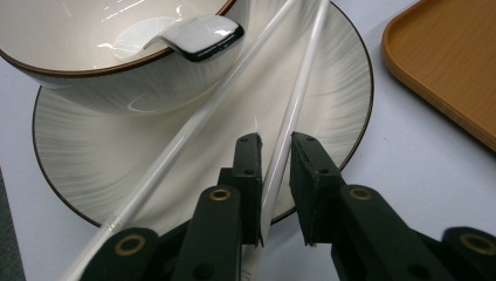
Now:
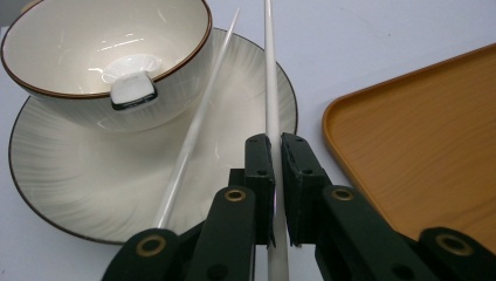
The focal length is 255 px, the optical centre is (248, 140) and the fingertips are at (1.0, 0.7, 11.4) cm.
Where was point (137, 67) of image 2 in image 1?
[152, 34]
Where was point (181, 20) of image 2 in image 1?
out of view
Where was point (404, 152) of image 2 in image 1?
[488, 60]
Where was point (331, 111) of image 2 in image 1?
[392, 32]
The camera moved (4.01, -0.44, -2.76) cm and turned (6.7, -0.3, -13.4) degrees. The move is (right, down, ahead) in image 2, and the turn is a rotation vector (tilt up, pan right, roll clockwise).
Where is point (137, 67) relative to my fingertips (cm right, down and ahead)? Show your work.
In image 1: (152, 34)
Lens distortion: small
With the camera's turn undone = (152, 34) rotated by (-6.7, 0.3, 13.4) degrees = (180, 49)
Disparity in x = 180 - 137 = 43 px
Pixels from centre = 180 - 248 = -68 px
Depth = (focal length * move right - pixels from centre * move ahead) / disparity = (255 * 4.01 - (-68) * (-2.76)) / 43 = (1022.55 - 187.68) / 43 = 834.87 / 43 = 19.4 cm
Right of the camera = (x - centre x) * depth / focal length = (137 - 248) * 19.4 / 255 = -8.4 cm
Down from the camera = (y - centre y) * depth / focal length = (67 - 140) * 19.4 / 255 = -5.6 cm
Offset = (right, down, depth) - fingertips = (-8.4, -5.6, 19.4) - (1.0, 0.7, 11.4) = (-9.4, -6.3, 8.0) cm
Between the fingers? no
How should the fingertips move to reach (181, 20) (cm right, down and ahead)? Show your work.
In image 1: out of view, so can't triangulate
Estimated depth: about 17.5 cm
Right of the camera = (x - centre x) * depth / focal length = (181 - 248) * 17.5 / 255 = -4.6 cm
Down from the camera = (y - centre y) * depth / focal length = (20 - 140) * 17.5 / 255 = -8.2 cm
Offset = (right, down, depth) - fingertips = (-4.6, -8.2, 17.5) - (1.0, 0.7, 11.4) = (-5.6, -8.9, 6.1) cm
Between the fingers? no
